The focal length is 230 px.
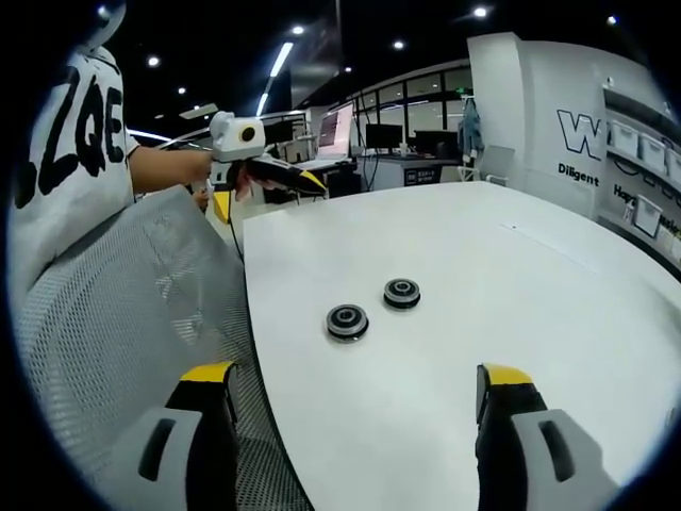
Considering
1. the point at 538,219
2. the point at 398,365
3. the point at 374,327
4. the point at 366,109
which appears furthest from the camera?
the point at 366,109

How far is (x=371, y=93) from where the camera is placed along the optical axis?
391.8cm

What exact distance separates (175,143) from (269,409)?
5.95 m

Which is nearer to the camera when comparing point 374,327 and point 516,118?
point 374,327

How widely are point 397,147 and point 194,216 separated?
8.849ft

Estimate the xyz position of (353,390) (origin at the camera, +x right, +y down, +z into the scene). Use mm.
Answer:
(4, 110, 170)

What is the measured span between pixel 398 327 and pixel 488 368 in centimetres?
12.3

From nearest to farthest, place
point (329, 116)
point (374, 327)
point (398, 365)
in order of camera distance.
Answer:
point (398, 365) → point (374, 327) → point (329, 116)

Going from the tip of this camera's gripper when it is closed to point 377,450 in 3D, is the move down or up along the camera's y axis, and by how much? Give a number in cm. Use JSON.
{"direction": "down", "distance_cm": 7.5}

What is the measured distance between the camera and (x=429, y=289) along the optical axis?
285 millimetres

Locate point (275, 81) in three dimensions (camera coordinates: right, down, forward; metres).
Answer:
(-1.344, -3.274, 2.942)

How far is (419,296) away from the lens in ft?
0.84

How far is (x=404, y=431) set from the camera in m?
0.13

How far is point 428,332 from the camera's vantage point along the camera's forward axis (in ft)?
0.72

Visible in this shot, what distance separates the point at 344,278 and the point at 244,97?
16.007ft

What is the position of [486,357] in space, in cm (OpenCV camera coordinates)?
(13.6, 9.4, 17.8)

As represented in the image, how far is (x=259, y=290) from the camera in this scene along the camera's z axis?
1.023ft

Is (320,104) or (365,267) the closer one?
(365,267)

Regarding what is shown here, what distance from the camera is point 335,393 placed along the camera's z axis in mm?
169

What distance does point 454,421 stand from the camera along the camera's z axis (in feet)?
0.43

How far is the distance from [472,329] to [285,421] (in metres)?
0.21

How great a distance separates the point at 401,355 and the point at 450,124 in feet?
12.68

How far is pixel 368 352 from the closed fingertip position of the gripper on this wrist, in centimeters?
8.6

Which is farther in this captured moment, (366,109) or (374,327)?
(366,109)

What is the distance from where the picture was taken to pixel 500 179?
1727mm

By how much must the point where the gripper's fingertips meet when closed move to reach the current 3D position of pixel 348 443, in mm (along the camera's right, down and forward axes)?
(-5, 73, 2)

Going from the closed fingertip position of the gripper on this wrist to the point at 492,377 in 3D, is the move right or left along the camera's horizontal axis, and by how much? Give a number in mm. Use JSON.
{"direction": "right", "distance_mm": 84}
